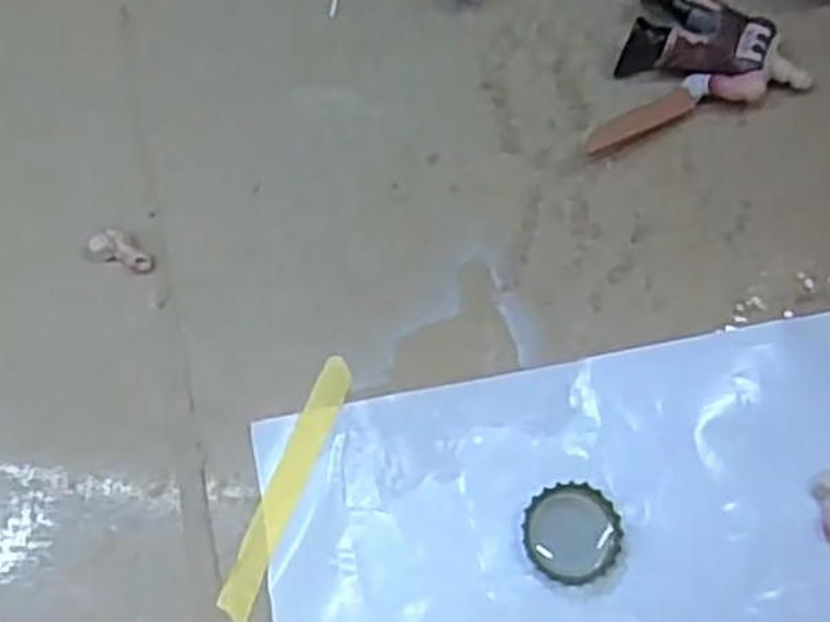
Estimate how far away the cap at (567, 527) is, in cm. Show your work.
Edges: (572, 482), (572, 585)
Real size ≈ 3.0 cm
Size in the image = 585 − 482 = 103 px
Focal length ≈ 970 px
Distance from the camera = focal length × real size / size in the image = 970 × 3.0 / 103 = 28.3 cm
